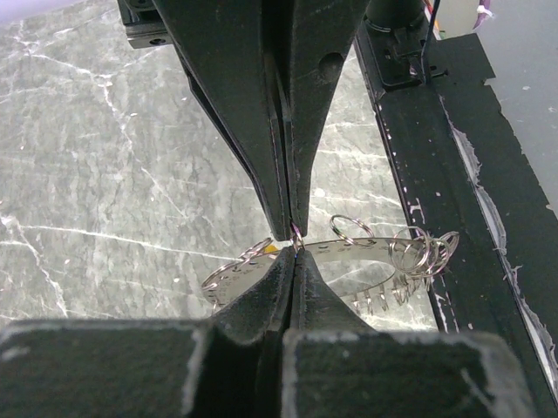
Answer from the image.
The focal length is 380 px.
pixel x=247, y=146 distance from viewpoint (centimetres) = 12.0
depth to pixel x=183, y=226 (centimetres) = 39.3
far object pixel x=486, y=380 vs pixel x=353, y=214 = pixel x=353, y=214
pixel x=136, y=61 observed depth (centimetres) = 52.0
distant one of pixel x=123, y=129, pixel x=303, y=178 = pixel x=123, y=129
